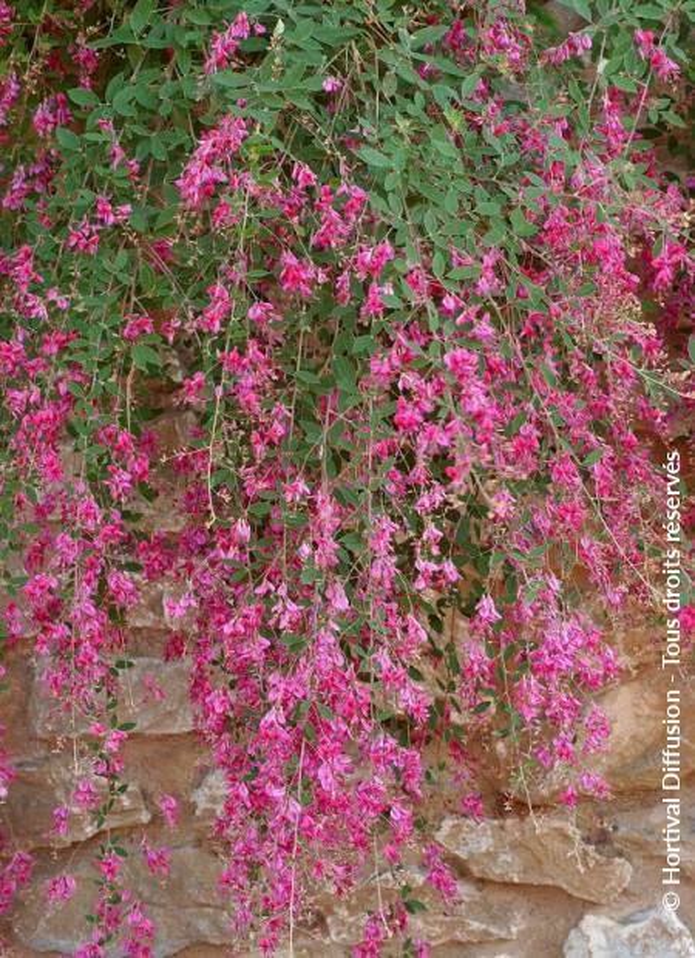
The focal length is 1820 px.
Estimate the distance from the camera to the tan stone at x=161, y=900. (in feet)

The camera is 5.2 feet from the tan stone at x=161, y=900.

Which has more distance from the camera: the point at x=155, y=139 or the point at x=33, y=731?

The farther one is the point at x=33, y=731.

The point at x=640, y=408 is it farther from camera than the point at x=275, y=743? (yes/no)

yes

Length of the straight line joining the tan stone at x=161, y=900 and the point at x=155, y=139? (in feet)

That's roughly 2.2 feet.

